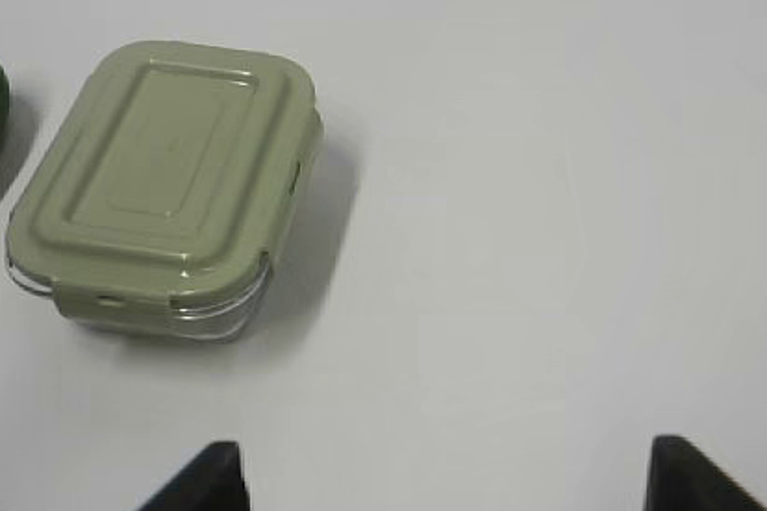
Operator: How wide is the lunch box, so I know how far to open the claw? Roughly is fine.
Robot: 0.11 meters
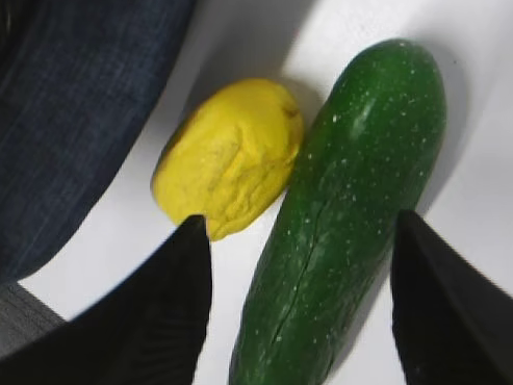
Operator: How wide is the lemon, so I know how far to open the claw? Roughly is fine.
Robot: 0.05 meters
